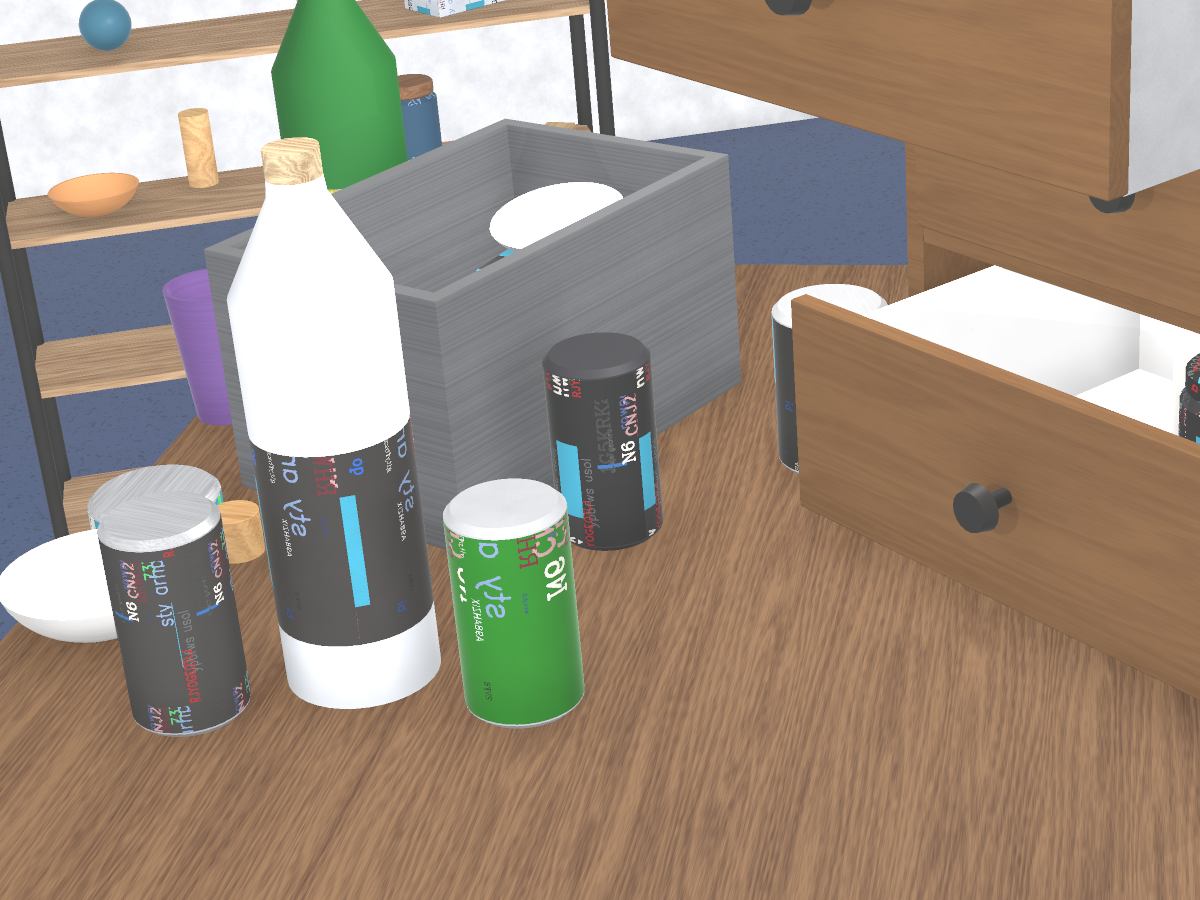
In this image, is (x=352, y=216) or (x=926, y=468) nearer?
(x=926, y=468)

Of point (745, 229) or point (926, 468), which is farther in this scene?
point (745, 229)

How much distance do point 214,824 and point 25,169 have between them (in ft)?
10.76

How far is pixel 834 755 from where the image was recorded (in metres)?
1.18

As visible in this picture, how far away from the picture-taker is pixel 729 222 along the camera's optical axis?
61.81 inches

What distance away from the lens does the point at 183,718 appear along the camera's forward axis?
4.068ft

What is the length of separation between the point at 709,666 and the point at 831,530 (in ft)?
0.57

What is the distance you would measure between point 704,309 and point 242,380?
45.2cm

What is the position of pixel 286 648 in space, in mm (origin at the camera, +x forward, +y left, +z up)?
(1271, 175, -111)

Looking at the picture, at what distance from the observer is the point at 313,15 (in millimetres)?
1569

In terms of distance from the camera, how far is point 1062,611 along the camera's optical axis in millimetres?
1238

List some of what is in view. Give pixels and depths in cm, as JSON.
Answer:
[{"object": "can", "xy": [175, 612], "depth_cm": 121.3}, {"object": "bottle", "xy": [332, 444], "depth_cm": 119.4}]

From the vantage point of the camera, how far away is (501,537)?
1.18m

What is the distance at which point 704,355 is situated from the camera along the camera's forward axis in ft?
5.18

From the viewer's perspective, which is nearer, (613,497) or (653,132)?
(613,497)

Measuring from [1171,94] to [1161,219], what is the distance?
278 mm

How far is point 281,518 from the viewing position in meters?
1.22

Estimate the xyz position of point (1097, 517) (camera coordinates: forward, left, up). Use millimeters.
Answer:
(1192, -260, -35)
